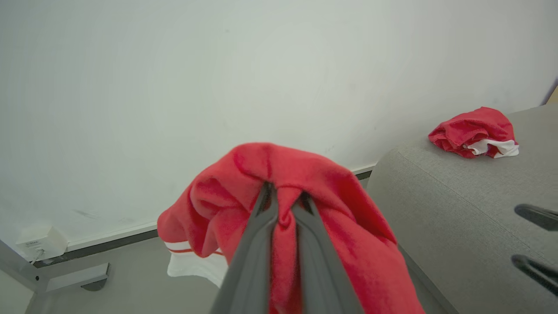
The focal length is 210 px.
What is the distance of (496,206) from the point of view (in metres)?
0.401

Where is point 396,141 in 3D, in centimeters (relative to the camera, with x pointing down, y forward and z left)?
(-11.1, 92.9, -51.8)

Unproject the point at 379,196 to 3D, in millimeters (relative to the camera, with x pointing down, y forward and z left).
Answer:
(92, 640, -304)

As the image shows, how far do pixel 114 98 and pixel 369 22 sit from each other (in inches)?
28.23

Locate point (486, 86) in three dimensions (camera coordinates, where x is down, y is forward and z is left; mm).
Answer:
(-368, 928, -949)

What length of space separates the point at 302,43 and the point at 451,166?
490 mm

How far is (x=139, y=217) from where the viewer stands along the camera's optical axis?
2.353 ft

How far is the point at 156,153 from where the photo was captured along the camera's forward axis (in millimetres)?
616

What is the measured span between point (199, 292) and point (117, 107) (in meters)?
0.557

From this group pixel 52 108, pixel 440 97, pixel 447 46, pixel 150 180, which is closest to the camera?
pixel 52 108

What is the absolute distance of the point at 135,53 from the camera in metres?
0.471

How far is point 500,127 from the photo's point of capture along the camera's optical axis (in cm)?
44.5

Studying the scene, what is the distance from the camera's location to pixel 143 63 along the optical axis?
1.598 ft

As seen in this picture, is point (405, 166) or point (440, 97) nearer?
point (405, 166)

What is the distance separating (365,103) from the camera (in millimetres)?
763

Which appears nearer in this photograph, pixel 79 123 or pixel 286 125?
pixel 79 123

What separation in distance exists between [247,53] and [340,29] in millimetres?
274

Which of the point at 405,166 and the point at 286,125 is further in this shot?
the point at 286,125

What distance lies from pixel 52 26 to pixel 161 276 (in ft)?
2.263

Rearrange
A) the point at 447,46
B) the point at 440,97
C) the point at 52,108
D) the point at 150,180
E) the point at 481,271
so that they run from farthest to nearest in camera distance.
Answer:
1. the point at 440,97
2. the point at 447,46
3. the point at 150,180
4. the point at 52,108
5. the point at 481,271

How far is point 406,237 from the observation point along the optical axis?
22.32 inches

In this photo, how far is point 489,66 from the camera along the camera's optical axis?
864mm

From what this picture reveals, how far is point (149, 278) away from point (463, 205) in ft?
2.862
